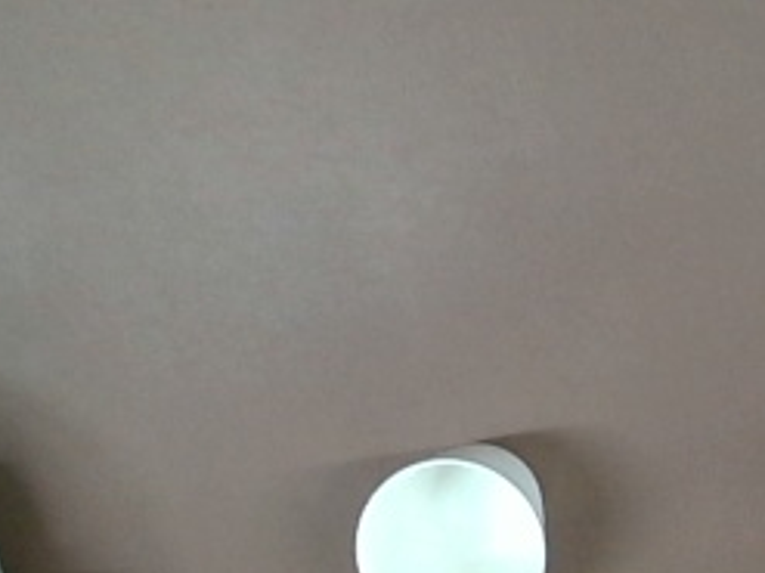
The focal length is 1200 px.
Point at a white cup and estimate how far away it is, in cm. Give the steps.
Position in the image: (453, 534)
Endpoints: (357, 543), (543, 543)
Size in the image = 543 - 357 = 186 px
Actual size ≈ 7.5 cm
Depth = focal length × actual size / size in the image = 1200 × 7.5 / 186 = 48.4 cm
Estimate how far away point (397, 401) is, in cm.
55.6
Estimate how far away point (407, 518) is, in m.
0.481
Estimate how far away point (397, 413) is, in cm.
55.8
